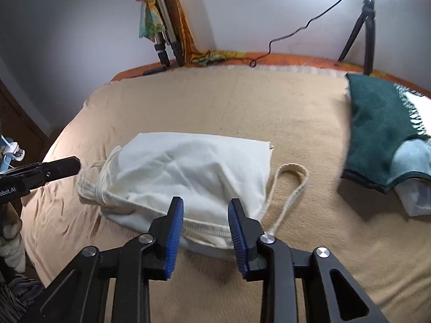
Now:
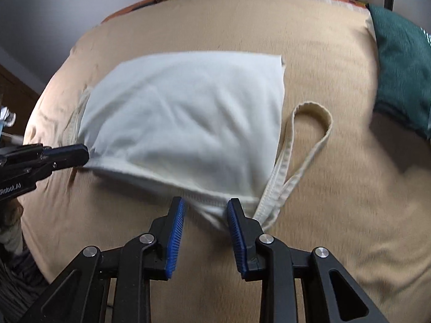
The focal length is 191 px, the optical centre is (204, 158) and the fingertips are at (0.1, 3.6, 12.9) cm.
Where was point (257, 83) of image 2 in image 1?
[249, 163]
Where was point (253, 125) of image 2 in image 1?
[245, 195]
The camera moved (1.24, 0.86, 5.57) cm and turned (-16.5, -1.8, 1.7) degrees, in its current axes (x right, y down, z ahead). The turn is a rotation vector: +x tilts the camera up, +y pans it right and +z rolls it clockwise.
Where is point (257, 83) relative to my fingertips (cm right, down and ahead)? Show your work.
In image 1: (249, 163)
Lens distortion: too large to triangulate
Depth by eye: about 14.1 cm
Right of the camera: about 4.2 cm
Down from the camera: about -6.0 cm
Offset = (right, down, depth) - fingertips = (4.2, -6.0, 14.1) - (0.1, 3.6, 12.9) = (4.1, -9.6, 1.2) cm
Would the fingertips close on that exact spot? no
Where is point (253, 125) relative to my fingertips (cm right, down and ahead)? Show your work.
In image 1: (245, 195)
Lens distortion: too large to triangulate
Depth by eye: about 13.0 cm
Right of the camera = (x - centre x) * depth / focal length = (253 - 204) * 13.0 / 191 = 3.3 cm
Down from the camera = (y - centre y) * depth / focal length = (125 - 158) * 13.0 / 191 = -2.2 cm
Offset = (right, down, depth) - fingertips = (3.3, -2.2, 13.0) - (0.1, 3.6, 12.9) = (3.2, -5.8, 0.1) cm
Would the fingertips close on that exact spot? no
